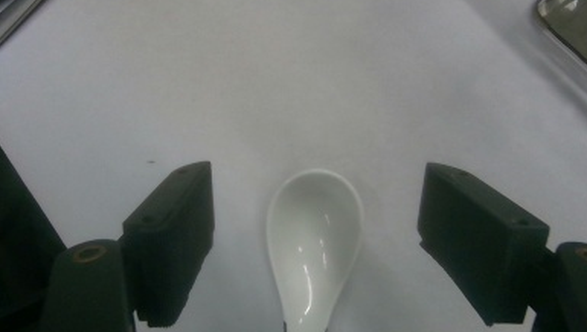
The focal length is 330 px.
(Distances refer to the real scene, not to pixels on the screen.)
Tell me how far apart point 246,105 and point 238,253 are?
0.074 metres

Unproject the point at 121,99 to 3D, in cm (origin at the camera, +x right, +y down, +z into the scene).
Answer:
(-8.9, -3.4, 16.7)

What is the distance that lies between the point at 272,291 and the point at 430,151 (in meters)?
0.105

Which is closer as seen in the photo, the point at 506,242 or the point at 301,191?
the point at 506,242

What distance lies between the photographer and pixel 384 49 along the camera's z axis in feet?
0.577

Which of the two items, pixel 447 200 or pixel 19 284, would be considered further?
pixel 19 284

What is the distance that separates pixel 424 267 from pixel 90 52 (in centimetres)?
20.2

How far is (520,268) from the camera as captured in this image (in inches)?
2.70

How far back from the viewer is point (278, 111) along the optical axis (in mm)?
169

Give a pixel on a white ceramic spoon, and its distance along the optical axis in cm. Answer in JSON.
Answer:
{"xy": [316, 244], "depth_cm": 15.9}

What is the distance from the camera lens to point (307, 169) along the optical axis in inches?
6.52

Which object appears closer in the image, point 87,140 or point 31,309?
point 87,140

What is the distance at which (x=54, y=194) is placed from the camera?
0.523ft

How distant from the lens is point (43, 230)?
7.36 inches

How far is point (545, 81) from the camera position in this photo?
0.578 feet

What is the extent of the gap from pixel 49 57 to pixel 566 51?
0.274 m

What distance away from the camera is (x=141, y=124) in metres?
0.166

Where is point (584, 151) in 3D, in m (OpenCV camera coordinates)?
(0.149, -0.007, 0.172)
